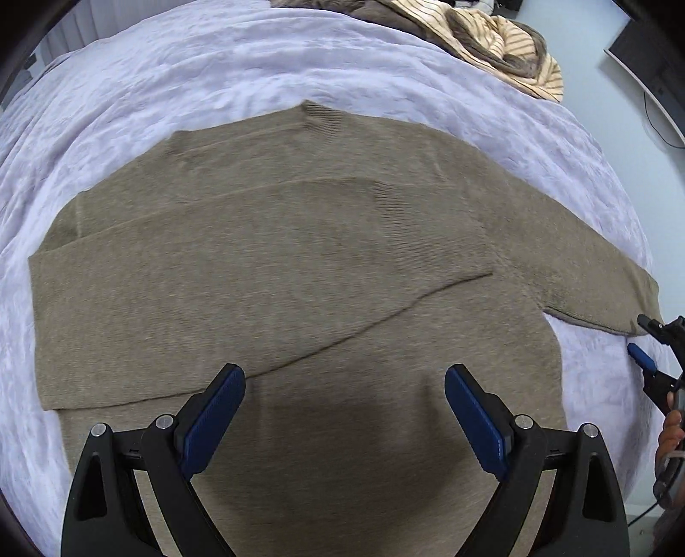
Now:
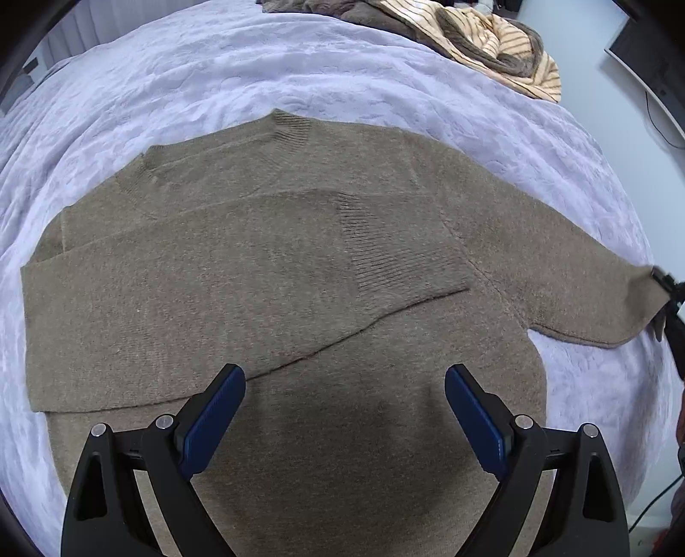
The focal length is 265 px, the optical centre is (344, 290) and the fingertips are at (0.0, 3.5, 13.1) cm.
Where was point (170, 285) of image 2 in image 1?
[208, 267]
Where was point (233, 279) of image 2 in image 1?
[279, 261]
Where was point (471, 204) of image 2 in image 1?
[490, 197]
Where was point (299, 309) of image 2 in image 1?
[348, 289]
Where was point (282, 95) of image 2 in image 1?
[309, 87]
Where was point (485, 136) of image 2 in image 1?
[499, 134]
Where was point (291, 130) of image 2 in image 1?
[323, 121]
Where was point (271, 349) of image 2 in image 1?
[323, 328]
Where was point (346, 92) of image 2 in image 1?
[372, 88]
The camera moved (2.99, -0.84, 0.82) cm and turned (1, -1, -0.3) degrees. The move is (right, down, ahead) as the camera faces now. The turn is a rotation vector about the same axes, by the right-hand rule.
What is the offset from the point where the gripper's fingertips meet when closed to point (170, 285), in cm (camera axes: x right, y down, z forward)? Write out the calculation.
Match in image 1: (208, 267)
Lens distortion: too large to triangulate
Depth: about 14.4 cm
Right of the camera: about -11.2 cm
Down from the camera: about -0.4 cm
From the fingertips = (right, down, depth) - fingertips = (-11.2, -0.4, 14.4) - (0.0, 3.5, 13.1) = (-11.2, -3.9, 1.3) cm
Between the fingers? no
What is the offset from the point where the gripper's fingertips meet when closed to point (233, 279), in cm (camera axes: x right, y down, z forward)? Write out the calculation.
Match in image 1: (279, 261)
Lens distortion: too large to triangulate
Depth: about 15.0 cm
Right of the camera: about -6.7 cm
Down from the camera: about -0.7 cm
From the fingertips = (right, down, depth) - fingertips = (-6.7, -0.7, 15.0) - (0.0, 3.5, 13.1) = (-6.7, -4.2, 1.9) cm
Between the fingers? no
